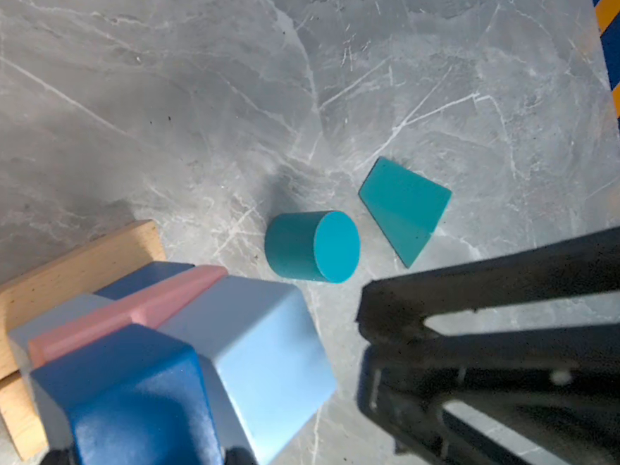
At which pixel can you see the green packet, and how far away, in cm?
no green packet in view
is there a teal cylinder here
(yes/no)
yes
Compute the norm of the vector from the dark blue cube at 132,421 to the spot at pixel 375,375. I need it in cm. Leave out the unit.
5.0
